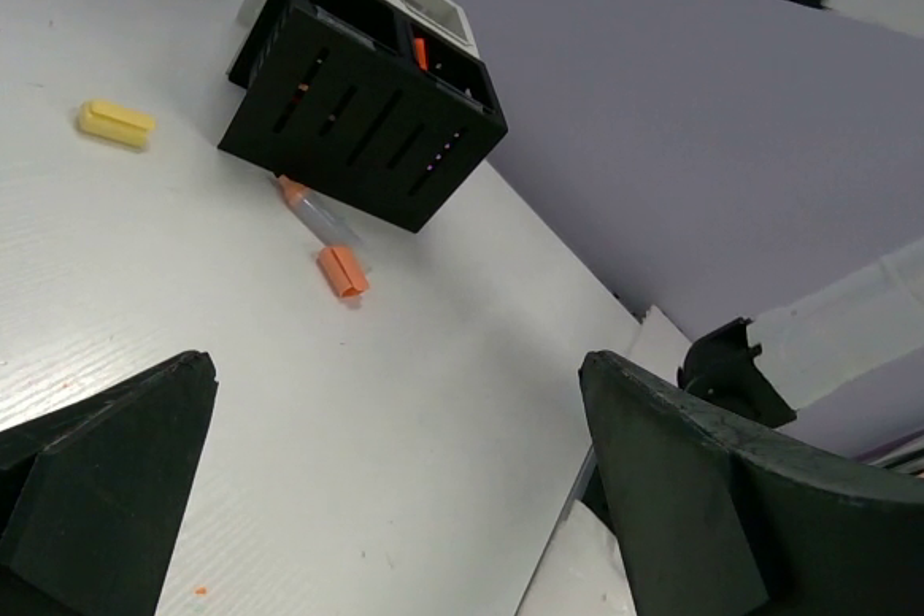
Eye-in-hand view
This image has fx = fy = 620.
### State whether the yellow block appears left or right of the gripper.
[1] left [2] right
1

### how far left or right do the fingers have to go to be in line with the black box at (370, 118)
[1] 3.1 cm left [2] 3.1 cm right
1

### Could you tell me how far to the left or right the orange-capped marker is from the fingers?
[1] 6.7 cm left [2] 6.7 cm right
1

